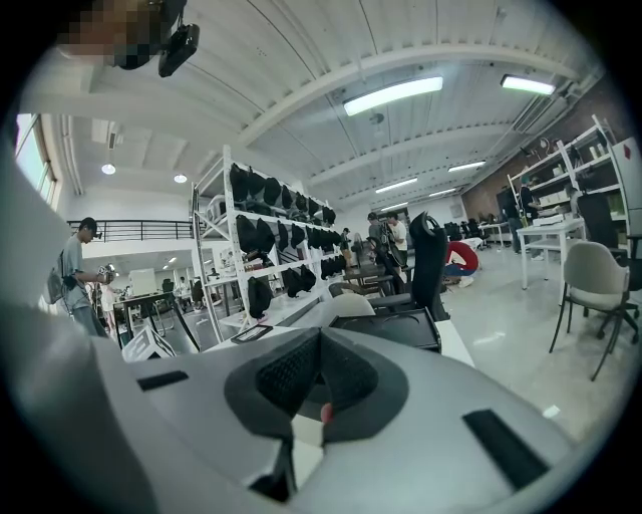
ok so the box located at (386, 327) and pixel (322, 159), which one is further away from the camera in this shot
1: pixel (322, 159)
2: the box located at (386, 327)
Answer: 1: pixel (322, 159)
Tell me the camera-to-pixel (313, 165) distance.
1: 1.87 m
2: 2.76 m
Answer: 2: 2.76 m
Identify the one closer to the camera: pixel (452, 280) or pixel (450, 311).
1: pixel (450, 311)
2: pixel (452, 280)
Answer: 1: pixel (450, 311)
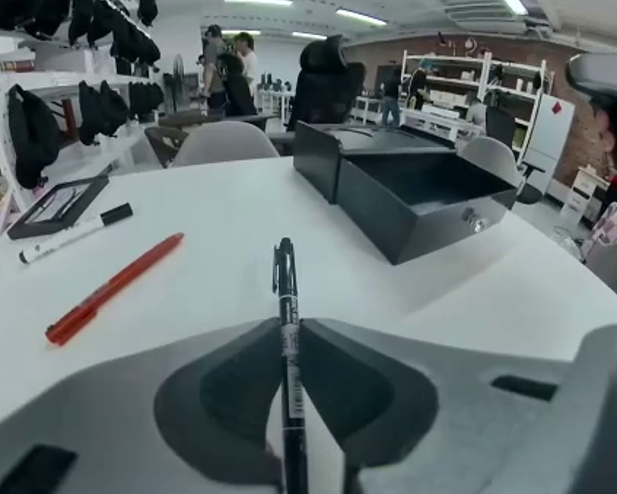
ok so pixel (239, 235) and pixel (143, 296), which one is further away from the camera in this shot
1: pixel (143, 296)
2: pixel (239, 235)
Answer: 2: pixel (239, 235)
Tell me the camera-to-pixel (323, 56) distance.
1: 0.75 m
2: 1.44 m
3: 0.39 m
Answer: 1: 0.75 m
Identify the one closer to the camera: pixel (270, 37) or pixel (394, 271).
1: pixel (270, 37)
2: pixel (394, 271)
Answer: 2: pixel (394, 271)
